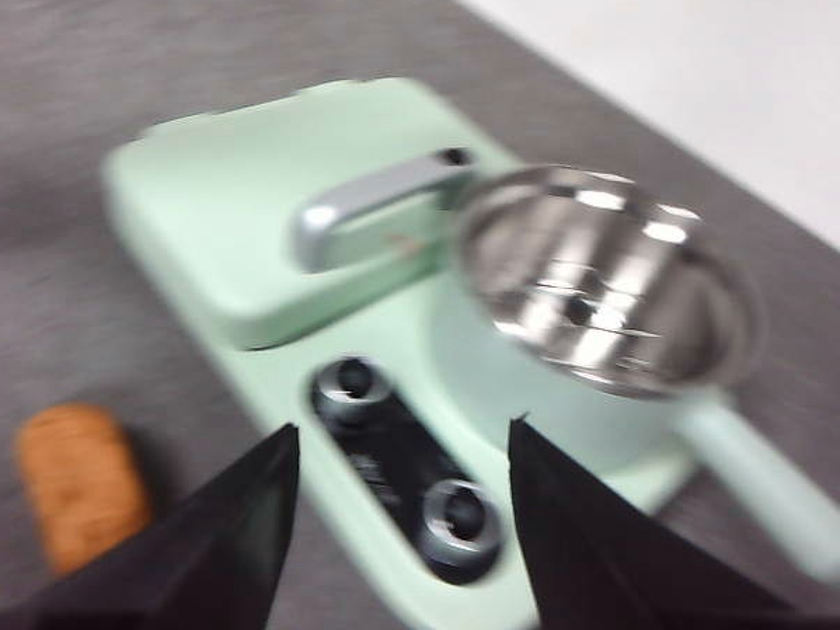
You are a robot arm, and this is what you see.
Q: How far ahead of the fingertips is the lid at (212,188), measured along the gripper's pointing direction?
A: approx. 11.1 inches
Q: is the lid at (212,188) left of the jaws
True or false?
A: true
